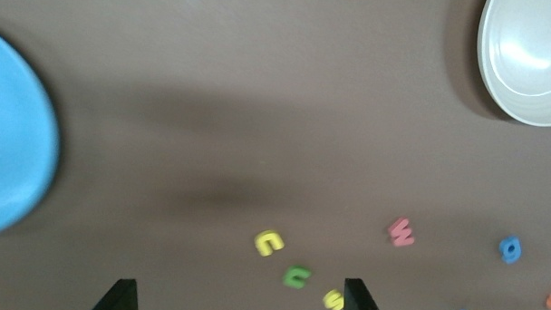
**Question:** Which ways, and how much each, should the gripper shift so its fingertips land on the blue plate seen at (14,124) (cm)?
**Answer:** Left 20.1 cm / up 7.5 cm / forward 13.7 cm.

